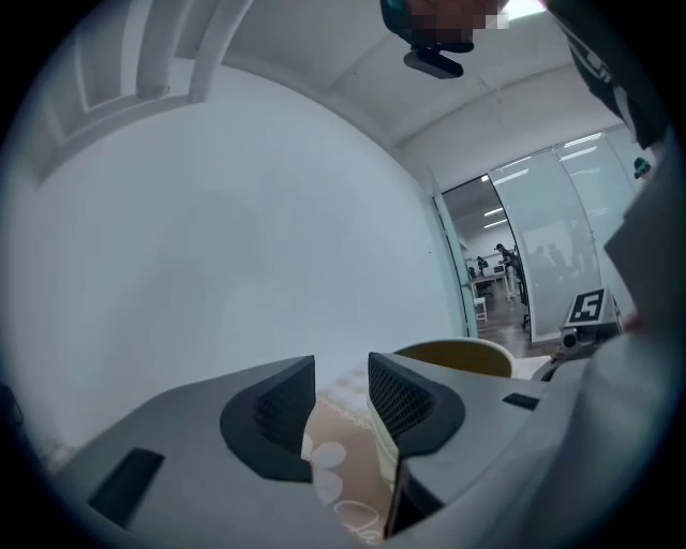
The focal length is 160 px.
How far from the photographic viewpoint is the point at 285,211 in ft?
1.705

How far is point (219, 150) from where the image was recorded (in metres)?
0.384

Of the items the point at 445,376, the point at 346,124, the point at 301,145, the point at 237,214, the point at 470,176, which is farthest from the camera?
the point at 470,176

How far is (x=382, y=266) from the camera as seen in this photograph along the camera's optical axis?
847 mm

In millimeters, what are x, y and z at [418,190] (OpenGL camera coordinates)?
(1098, 1221, -2070)

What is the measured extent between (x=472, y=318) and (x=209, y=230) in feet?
9.108

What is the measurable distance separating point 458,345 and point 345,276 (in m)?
0.480

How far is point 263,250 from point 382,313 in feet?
1.905

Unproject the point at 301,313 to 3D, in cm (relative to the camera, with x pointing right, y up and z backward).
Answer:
(-12.6, -12.1, -47.8)

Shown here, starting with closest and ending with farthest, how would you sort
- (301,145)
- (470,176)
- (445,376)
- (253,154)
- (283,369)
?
(445,376) → (283,369) → (253,154) → (301,145) → (470,176)

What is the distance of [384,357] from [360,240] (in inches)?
28.01

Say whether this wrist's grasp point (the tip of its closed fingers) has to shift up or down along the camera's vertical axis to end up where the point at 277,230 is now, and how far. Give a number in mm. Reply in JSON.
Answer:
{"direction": "up", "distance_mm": 195}

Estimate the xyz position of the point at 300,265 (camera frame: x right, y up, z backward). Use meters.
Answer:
(-0.137, 0.029, -0.516)

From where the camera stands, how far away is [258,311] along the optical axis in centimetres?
39.5

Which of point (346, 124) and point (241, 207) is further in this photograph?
point (346, 124)

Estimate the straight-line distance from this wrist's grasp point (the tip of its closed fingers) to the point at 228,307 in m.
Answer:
0.375

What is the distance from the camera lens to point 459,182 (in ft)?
6.461

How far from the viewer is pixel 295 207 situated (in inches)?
21.76

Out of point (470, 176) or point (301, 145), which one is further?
point (470, 176)

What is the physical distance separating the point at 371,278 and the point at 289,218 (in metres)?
0.445

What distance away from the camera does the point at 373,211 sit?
0.936 metres

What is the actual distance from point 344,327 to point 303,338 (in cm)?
16.8

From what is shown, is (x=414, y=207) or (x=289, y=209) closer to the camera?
(x=289, y=209)

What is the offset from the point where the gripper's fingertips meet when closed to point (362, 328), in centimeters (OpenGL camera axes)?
(7.3, -16.9, -52.7)

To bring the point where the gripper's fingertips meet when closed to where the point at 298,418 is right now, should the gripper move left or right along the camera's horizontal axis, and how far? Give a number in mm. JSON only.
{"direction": "left", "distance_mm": 37}

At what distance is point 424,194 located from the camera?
2.291 metres

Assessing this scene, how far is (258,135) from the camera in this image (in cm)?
50.0
